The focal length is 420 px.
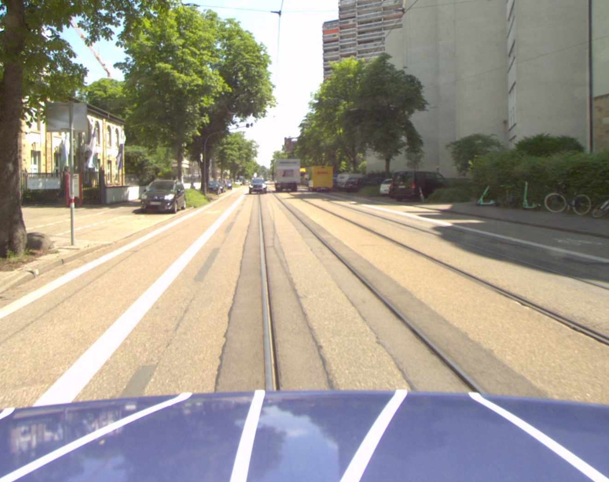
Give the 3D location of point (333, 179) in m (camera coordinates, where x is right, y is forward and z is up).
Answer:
(2.81, 45.31, 6.75)

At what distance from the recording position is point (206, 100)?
26021 millimetres

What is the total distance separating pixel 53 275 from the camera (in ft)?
24.7

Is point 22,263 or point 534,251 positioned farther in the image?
point 534,251

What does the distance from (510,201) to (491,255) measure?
1129 cm

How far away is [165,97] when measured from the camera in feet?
72.3

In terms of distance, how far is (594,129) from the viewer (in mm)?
22491

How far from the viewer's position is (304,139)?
2972 inches

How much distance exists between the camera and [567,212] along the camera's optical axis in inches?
637

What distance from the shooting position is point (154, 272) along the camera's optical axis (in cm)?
760

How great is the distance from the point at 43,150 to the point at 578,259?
29813 mm

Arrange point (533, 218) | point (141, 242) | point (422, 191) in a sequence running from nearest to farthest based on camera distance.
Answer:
point (141, 242) < point (533, 218) < point (422, 191)

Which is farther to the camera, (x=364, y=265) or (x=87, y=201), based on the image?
(x=87, y=201)

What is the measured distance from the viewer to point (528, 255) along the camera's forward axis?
9.42m

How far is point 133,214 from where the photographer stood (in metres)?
19.3

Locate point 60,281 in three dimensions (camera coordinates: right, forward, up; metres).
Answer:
(-4.30, 7.04, -0.70)

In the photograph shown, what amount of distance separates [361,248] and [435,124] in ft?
143

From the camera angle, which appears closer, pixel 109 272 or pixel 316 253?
pixel 109 272

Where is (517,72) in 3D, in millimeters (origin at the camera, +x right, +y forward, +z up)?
(14006, 28377, 11359)

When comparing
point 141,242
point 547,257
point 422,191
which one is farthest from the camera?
point 422,191

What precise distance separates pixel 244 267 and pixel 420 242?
502 centimetres

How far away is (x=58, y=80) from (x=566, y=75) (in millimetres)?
29595

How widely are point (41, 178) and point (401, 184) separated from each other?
2147cm
